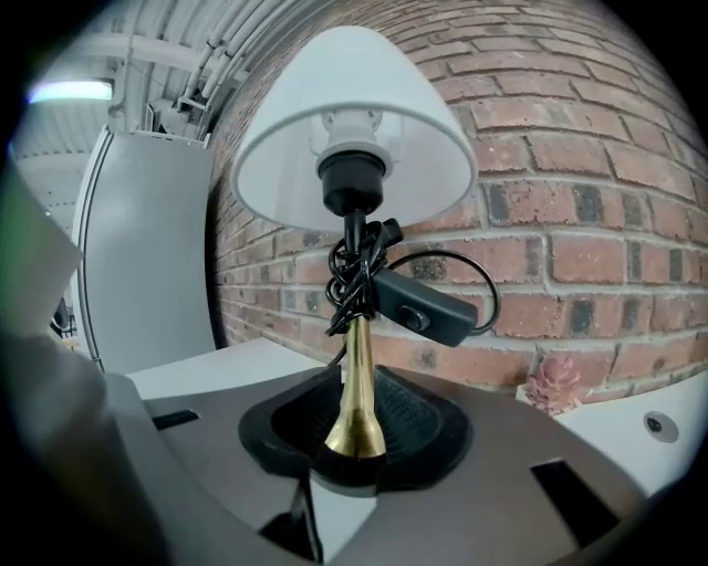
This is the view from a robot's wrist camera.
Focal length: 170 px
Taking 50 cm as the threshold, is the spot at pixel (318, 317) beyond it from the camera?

no

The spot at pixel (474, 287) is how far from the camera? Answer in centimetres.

15.5 cm

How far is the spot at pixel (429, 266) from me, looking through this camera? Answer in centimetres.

18.0 cm

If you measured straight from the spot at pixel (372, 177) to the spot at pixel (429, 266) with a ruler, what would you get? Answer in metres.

0.122 m

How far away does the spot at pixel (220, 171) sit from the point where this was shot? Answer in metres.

0.634 m

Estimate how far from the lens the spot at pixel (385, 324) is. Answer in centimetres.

21.6 cm

